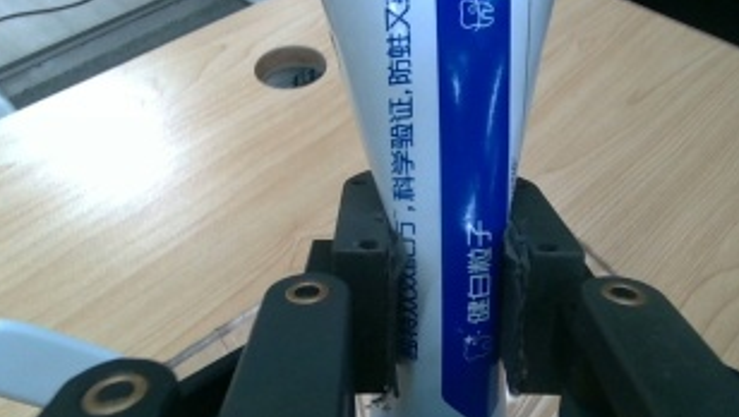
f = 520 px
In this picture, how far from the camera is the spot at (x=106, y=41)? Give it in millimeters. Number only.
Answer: 1425
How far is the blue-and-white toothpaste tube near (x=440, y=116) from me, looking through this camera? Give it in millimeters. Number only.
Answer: 82
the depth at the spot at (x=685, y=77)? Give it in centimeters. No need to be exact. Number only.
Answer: 35
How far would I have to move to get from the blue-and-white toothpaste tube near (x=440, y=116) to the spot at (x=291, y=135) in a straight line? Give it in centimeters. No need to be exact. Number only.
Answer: 25
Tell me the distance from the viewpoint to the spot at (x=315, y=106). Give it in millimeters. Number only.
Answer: 335
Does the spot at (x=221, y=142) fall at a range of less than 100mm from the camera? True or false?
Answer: false
